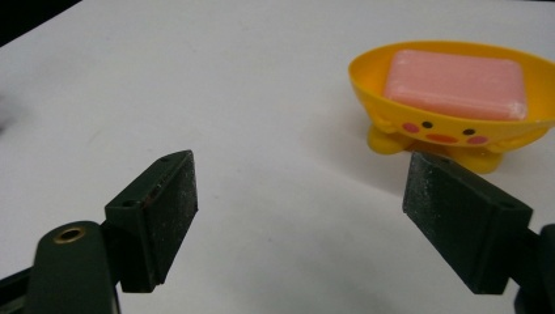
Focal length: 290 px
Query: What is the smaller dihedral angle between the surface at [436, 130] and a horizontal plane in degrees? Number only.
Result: 82
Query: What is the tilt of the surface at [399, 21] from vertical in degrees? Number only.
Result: 90
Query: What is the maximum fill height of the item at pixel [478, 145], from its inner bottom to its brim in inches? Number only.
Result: 2.1
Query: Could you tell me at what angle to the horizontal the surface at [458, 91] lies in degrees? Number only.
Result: 3
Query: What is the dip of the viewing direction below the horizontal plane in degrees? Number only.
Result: 52
